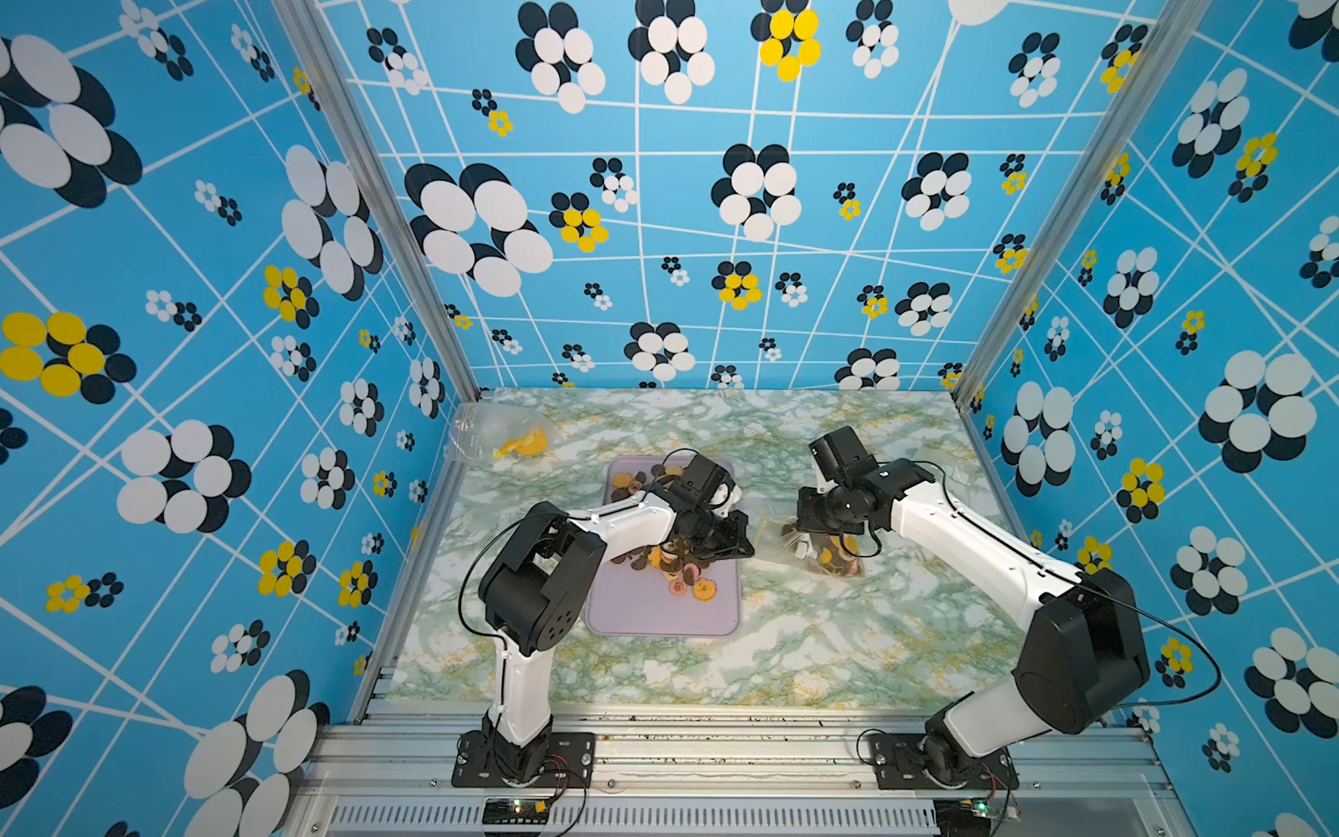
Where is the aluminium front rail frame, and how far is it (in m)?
(676, 771), 0.748 m
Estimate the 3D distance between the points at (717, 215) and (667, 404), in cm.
43.7
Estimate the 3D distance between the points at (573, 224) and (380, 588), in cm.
74.2
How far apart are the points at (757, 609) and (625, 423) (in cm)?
50.6
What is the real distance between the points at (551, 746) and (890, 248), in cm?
103.7
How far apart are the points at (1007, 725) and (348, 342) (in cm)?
104.3
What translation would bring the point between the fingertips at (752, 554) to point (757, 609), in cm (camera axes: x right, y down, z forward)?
0.8, 9.6, -1.0
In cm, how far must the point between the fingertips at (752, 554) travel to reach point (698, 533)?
15.5
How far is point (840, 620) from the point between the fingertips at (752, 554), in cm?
18.9
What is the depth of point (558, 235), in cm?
96.7
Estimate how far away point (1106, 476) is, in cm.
85.4
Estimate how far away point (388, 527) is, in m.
0.940
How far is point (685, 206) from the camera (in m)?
0.934
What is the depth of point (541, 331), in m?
1.140
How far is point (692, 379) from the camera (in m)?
1.238
